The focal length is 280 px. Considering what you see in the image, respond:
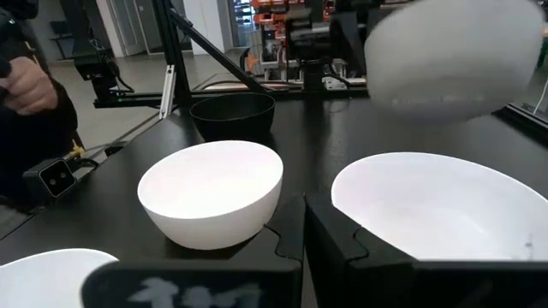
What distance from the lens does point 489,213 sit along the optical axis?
0.808 feet

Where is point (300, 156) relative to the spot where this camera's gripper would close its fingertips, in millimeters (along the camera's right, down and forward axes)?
(30, -19, 340)

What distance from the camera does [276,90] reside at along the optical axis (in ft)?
2.408

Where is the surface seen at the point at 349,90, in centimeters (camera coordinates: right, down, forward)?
(19.2, -16.9, 70.9)

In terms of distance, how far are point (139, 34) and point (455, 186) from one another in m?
5.657

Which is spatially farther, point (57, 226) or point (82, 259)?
point (57, 226)

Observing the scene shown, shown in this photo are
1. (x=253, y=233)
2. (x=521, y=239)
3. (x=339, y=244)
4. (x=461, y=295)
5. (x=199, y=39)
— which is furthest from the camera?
(x=199, y=39)

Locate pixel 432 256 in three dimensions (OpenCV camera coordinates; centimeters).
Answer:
(13.7, 8.7, 23.9)

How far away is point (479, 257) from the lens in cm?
23.1

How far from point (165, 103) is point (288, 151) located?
0.400 m

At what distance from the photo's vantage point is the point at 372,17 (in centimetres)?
31.9

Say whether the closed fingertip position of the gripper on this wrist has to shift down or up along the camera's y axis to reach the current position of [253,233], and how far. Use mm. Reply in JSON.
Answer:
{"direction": "down", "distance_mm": 62}

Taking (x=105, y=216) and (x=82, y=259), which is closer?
(x=82, y=259)

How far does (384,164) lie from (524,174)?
0.218 meters

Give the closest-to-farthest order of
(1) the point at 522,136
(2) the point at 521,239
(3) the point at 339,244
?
(3) the point at 339,244 → (2) the point at 521,239 → (1) the point at 522,136

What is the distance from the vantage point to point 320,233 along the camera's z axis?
7.7 centimetres

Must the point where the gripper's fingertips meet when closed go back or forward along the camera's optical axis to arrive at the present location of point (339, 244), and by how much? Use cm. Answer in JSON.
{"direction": "back", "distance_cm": 4.5}

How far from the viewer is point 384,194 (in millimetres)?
293

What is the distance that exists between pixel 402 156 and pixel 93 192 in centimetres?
41.6

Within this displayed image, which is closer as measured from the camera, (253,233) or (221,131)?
(253,233)

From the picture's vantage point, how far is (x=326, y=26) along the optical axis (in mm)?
354

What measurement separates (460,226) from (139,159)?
0.474 m

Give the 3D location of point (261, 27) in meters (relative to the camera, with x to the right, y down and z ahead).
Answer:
(-0.109, -1.047, 2.251)

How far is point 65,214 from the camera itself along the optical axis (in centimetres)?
36.2

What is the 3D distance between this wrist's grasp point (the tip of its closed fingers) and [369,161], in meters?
0.198

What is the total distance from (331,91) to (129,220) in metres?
0.552

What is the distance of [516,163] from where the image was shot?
0.378 m
